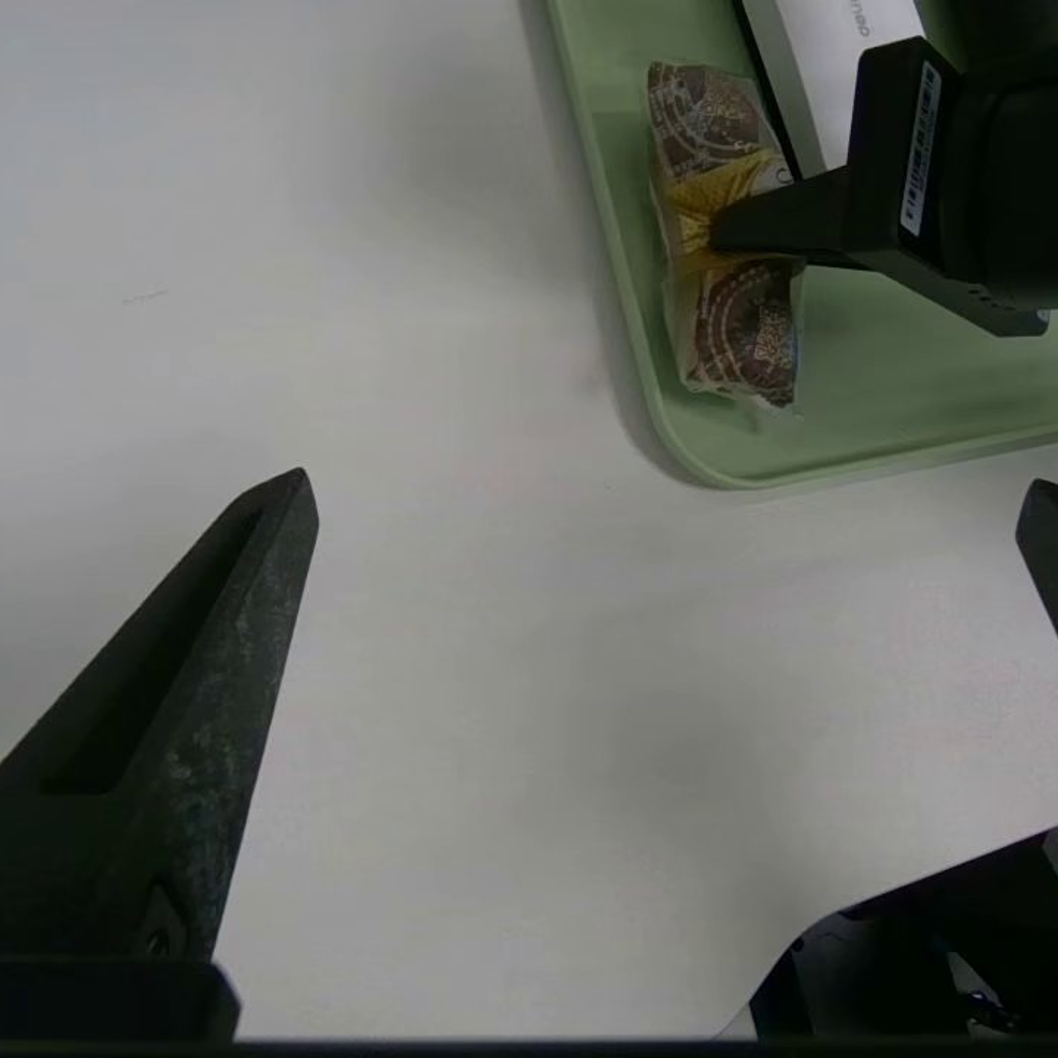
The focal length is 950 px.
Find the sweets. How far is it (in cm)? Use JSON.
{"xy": [747, 315], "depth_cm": 30.0}
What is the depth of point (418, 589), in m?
0.289
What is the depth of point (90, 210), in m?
0.278
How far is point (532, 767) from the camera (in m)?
0.290
